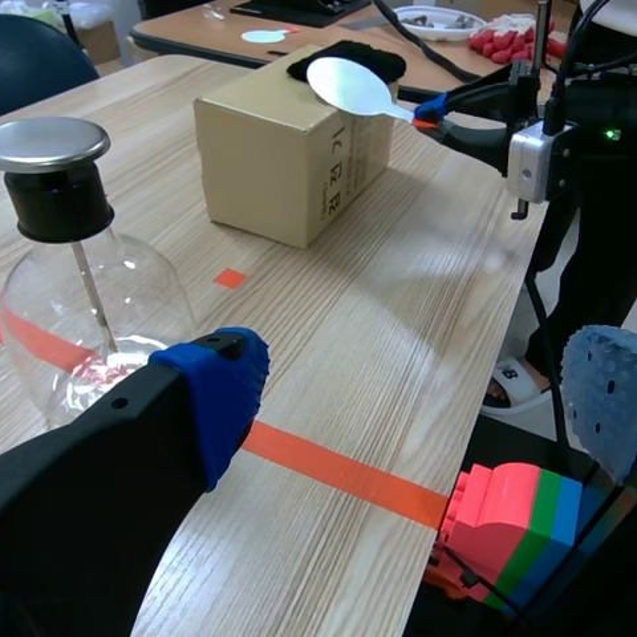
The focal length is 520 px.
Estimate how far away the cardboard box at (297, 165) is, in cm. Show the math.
True size ≈ 13.7 cm
Edges: (220, 89), (343, 210)
Size in pixels = √((343 - 220)² + (210 - 89)²) = 173 px
Distance = focal length · true size / size in pixels = 520 · 13.7 / 173 = 41.2 cm
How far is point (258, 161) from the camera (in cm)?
38.9
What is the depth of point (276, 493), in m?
0.273
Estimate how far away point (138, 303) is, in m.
0.261
